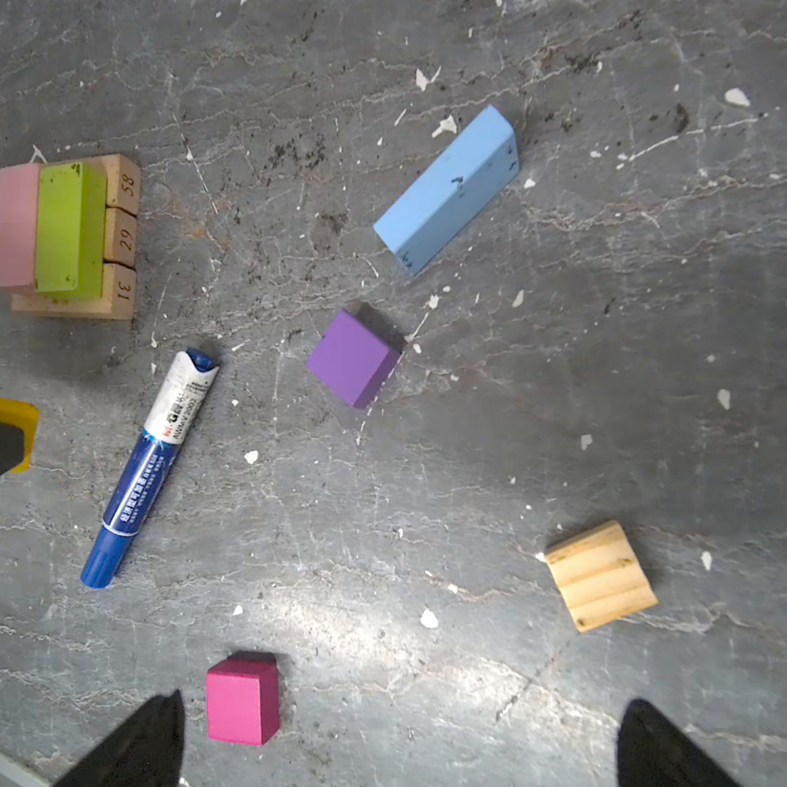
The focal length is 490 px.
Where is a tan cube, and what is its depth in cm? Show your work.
Location: (593, 565)
Edge pixels: (563, 595), (637, 560)
Apparent size = √((637 - 563)² + (595 - 560)²) = 82 px
Actual size ≈ 2.9 cm
Distance from the camera = focal length · actual size / apparent size = 490 · 2.9 / 82 = 17.3 cm
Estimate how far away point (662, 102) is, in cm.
19.0
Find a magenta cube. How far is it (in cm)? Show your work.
Location: (242, 684)
Edge pixels: (207, 702), (278, 702)
Apparent size = 278 - 207 = 71 px
Actual size ≈ 3.3 cm
Distance from the camera = focal length · actual size / apparent size = 490 · 3.3 / 71 = 22.8 cm
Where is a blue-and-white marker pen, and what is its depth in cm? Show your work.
Location: (193, 370)
Edge pixels: (89, 586), (202, 353)
Apparent size = √((202 - 89)² + (586 - 353)²) = 259 px
Actual size ≈ 12.9 cm
Distance from the camera = focal length · actual size / apparent size = 490 · 12.9 / 259 = 24.4 cm
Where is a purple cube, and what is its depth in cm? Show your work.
Location: (354, 360)
Edge pixels: (322, 339), (381, 383)
Apparent size = √((381 - 322)² + (383 - 339)²) = 74 px
Actual size ≈ 3.2 cm
Distance from the camera = focal length · actual size / apparent size = 490 · 3.2 / 74 = 21.2 cm
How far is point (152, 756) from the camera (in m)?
0.08
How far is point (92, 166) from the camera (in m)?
0.26
